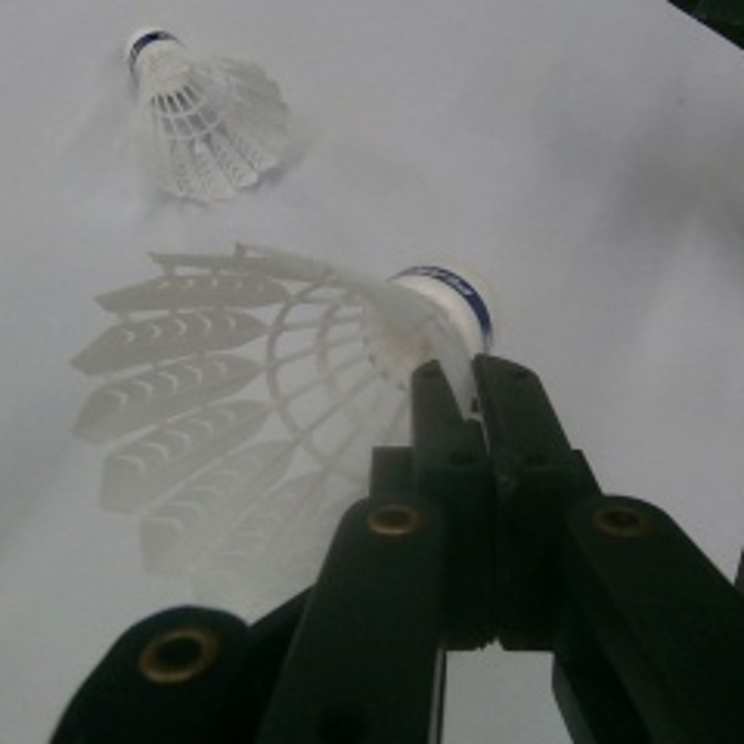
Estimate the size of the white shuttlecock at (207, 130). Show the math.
True size ≈ 6.4 cm
Edges: (207, 57), (207, 199)
Apparent size = 199 - 57 = 142 px
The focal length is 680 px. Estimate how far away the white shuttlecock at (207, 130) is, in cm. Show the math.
Distance = focal length * true size / apparent size = 680 * 6.4 / 142 = 30.6 cm
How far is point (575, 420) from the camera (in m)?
0.296
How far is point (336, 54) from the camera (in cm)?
34.3
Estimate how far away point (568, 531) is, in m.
0.070
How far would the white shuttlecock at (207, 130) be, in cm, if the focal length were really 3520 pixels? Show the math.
Distance = focal length * true size / apparent size = 3520 * 6.4 / 142 = 158.6 cm
